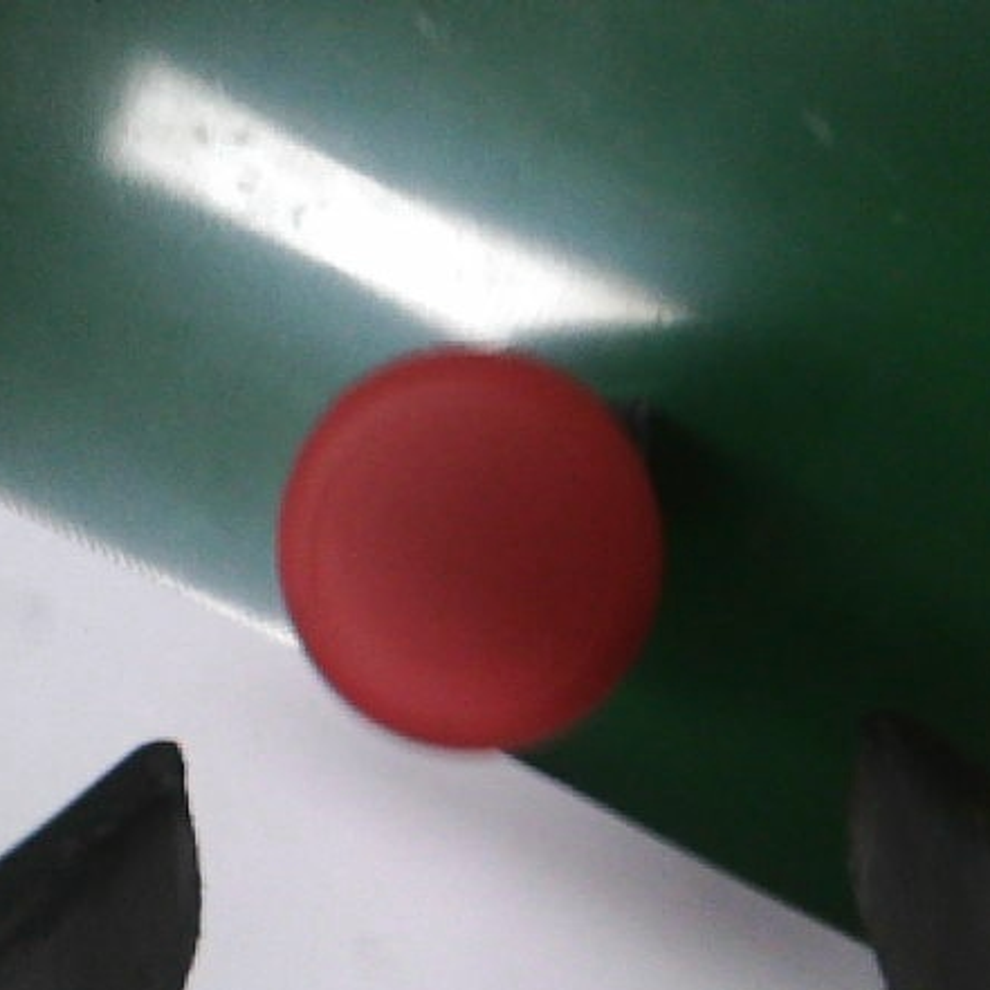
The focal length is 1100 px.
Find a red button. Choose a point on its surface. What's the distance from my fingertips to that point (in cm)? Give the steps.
Where the fingertips would meet: pixel (539, 815), depth ≈ 11.7 cm
Red button: pixel (470, 539), depth ≈ 9.5 cm
Ahead = object depth - fingertip depth = 9.5 - 11.7 = -2.2 cm
Right of the fingertips ≈ -0.7 cm
Down from the fingertips ≈ -3.0 cm
Total distance = √(ahead² + right² + down²) = √((-2.2)² + (-0.7)² + (-3.0)²) = 3.8 cm
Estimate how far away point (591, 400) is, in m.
0.10
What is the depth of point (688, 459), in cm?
17.9
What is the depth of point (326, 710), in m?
0.26
